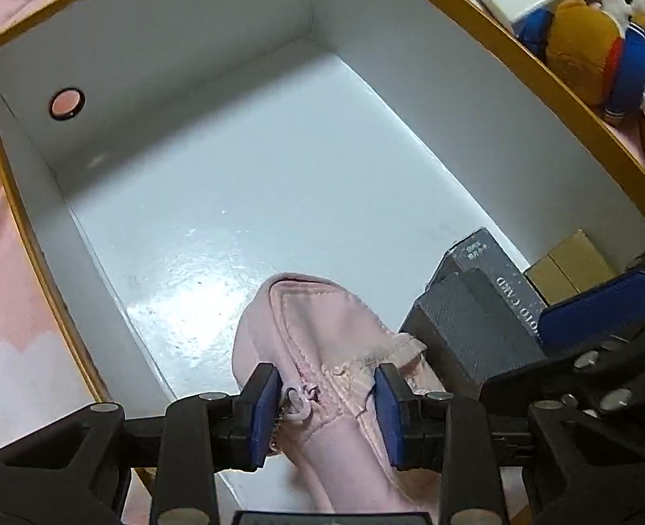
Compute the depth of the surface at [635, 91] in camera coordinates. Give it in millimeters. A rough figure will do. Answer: About 257 mm.
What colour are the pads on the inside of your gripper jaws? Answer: Dark blue
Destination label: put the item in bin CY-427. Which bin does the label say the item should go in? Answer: Bin CY-427
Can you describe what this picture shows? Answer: A gripper with two jaws reaches into a pale drawer-like container, around a soft zipped pouch, with a few small boxes to the right.
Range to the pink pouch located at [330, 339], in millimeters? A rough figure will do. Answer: About 166 mm.
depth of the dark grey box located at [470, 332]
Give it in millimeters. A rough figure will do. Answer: About 186 mm.
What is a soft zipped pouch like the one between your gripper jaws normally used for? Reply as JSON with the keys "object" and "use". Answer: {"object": "zipped pouch", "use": "holding and carrying small items such as pens or cosmetics"}
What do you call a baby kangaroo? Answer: A joey
